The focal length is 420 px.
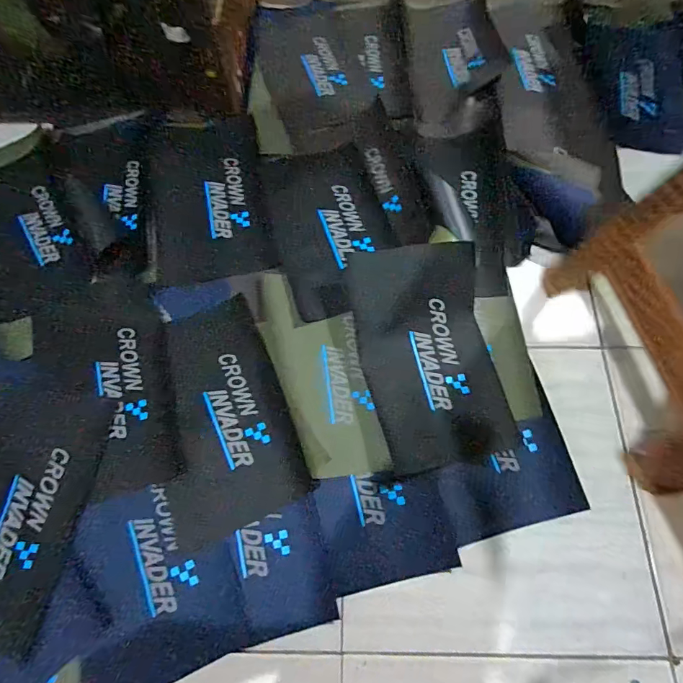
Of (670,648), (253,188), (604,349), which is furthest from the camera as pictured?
(253,188)

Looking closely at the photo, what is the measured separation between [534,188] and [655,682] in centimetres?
69.6

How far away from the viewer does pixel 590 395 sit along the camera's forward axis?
0.628 m

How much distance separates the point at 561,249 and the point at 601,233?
0.061 metres

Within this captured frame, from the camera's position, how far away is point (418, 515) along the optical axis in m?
0.578

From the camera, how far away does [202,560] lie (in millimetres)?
561

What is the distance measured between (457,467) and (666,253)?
0.629m

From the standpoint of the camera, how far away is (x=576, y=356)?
658 mm

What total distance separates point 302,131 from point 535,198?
45.6cm

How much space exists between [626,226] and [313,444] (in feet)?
1.925

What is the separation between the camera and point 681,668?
0.514m

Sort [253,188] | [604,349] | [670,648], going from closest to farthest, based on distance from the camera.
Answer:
[670,648], [604,349], [253,188]

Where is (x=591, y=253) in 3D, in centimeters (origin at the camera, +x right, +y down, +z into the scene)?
(39.8, -14.0, 67.6)

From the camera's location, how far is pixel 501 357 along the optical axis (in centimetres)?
63.8

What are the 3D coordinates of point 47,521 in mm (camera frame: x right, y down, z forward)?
(-406, 248, 585)

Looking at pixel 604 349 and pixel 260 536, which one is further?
pixel 604 349

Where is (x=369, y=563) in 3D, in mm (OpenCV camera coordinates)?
(37, 292, 557)

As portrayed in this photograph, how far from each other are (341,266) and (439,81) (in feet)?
1.519

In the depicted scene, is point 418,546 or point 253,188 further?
point 253,188

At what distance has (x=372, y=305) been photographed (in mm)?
645

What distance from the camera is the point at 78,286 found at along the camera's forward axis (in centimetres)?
70.7

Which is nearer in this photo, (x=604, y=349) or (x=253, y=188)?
(x=604, y=349)

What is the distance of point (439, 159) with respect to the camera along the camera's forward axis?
2.560 feet
